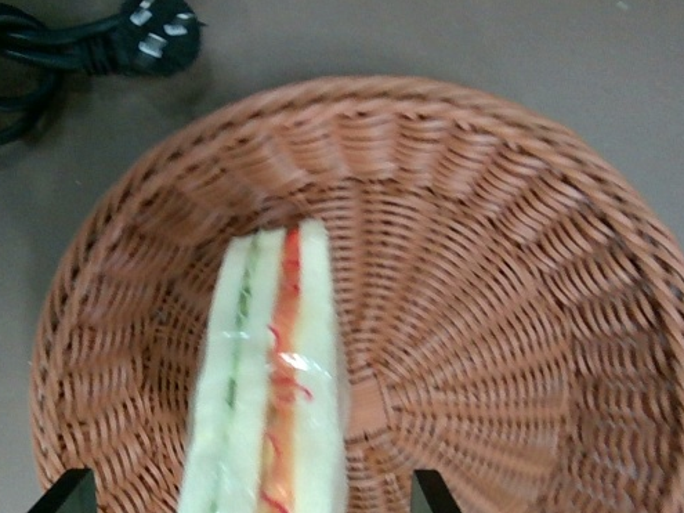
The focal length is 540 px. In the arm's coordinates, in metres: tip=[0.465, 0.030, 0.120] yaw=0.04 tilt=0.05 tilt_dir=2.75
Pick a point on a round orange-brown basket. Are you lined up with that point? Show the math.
Round orange-brown basket: pixel (523, 321)
Going straight down, the gripper lands at: (262, 465)
Offset right in the image: about 0.115 m
Offset up in the image: about 0.031 m
Image right, in the arm's axes = (cos(yaw), sin(yaw)) = (cos(0.04), sin(0.04)) = (0.999, 0.040)
Image up, in the arm's axes = (-sin(yaw), cos(yaw)) = (-0.040, 0.999)
Move = offset right * image right + offset up * image up = 0.115 * (0.999, 0.040) + 0.031 * (-0.040, 0.999) = (0.114, 0.036) m
Goal = tip + move = (0.465, 0.030) + (0.114, 0.036) = (0.579, 0.066) m
Distance to move = sqrt(0.114^2 + 0.036^2) = 0.120 m
Lined up (within 0.02 m)? 0.120 >= 0.02, so no
